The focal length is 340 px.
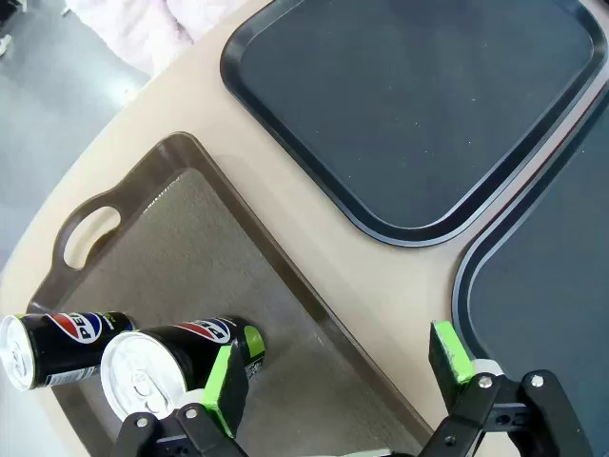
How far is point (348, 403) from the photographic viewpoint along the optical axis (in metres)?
0.23

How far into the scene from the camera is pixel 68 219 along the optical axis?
256 millimetres

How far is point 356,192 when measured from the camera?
247 millimetres

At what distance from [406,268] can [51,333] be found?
9.87 inches

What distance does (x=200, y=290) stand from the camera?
26.1 centimetres

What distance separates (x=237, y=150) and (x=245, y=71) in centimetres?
7.7

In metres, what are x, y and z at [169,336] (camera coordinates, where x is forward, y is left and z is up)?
(0.151, 0.068, -0.043)

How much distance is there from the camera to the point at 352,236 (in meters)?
0.25

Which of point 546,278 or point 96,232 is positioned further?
point 96,232

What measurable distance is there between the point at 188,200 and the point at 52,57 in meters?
1.85

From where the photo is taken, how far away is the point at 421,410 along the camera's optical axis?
0.22 m

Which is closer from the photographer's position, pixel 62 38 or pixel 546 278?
pixel 546 278

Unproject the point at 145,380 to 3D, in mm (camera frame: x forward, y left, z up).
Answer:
(139, 77, -62)

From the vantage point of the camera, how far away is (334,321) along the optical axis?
234mm

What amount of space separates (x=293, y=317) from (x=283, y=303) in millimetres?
13

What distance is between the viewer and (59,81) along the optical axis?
3.923ft

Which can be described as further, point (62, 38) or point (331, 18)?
point (62, 38)

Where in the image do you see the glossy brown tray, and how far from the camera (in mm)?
[189, 228], 268 mm

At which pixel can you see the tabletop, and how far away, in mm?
(324, 248), 249 mm
